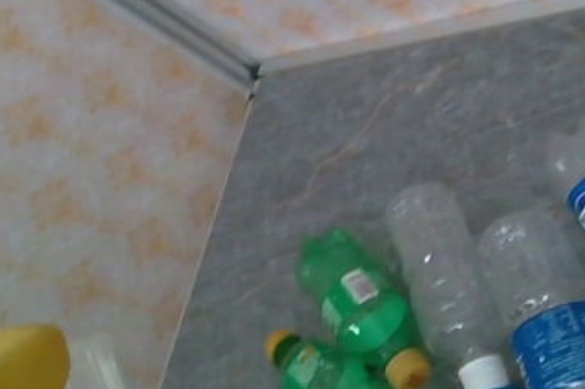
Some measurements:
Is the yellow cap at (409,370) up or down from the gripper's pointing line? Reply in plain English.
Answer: In gripper coordinates, the vertical direction toward the yellow cap at (409,370) is down.
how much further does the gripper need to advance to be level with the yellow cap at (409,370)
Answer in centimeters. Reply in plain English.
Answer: The remaining forward travel before the fingers are even with the yellow cap at (409,370) is 26.2cm.
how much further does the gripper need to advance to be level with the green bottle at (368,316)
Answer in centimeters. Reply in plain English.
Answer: The remaining forward travel before the fingers are even with the green bottle at (368,316) is 30.1cm.
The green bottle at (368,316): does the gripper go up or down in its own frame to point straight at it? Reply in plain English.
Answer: For pointing at the green bottle at (368,316), the required vertical shift in the gripper's own frame is down.
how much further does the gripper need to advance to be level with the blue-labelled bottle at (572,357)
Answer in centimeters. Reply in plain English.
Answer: The remaining forward travel before the fingers are even with the blue-labelled bottle at (572,357) is 20.3cm.
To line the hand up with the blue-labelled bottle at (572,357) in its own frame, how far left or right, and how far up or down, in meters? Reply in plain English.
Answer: To line the gripper up with the blue-labelled bottle at (572,357) in its own frame, it should move 0.120m right and 0.216m down.
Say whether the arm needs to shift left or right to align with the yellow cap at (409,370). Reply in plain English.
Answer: The side of the gripper that the yellow cap at (409,370) is on is the right.
